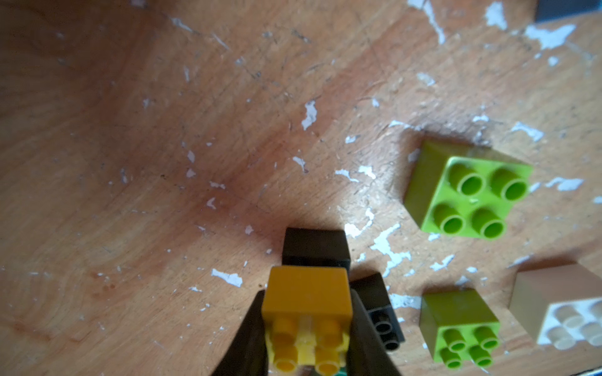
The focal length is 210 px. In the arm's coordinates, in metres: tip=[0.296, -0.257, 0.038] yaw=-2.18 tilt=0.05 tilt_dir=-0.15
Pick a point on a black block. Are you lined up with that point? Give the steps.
Black block: pixel (314, 248)
Spot straight below the gripper: (304, 301)
Gap right in the picture ≈ 0.005 m
Gap up in the picture ≈ 0.018 m
Picture right, in the arm's axes = (cos(yaw), sin(yaw)) = (cos(-2.18), sin(-2.18)) = (-0.572, -0.820)
Picture up, in the arm's axes = (-sin(yaw), cos(yaw)) = (0.820, -0.572)
Move = gap right × picture right + gap up × picture up = 0.005 × (-0.572, -0.820) + 0.018 × (0.820, -0.572) = (0.012, -0.014) m
New position = tip + move = (0.296, -0.257) + (0.012, -0.014) = (0.308, -0.271) m
Distance to move = √(0.012² + (-0.014)²) = 0.018 m
Lined up (within 0.02 m)? 0.018 < 0.02, so yes
